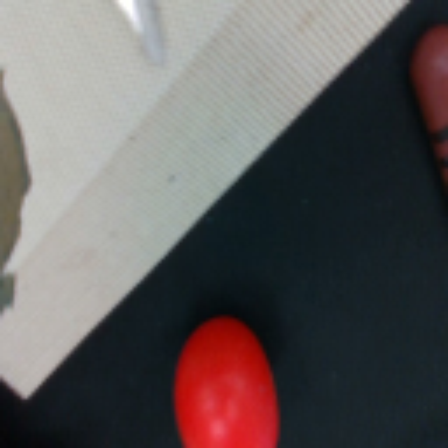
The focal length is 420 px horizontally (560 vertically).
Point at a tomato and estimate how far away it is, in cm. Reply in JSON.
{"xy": [225, 386], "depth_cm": 19.9}
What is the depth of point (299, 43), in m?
0.176
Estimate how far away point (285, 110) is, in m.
0.186
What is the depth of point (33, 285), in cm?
20.8
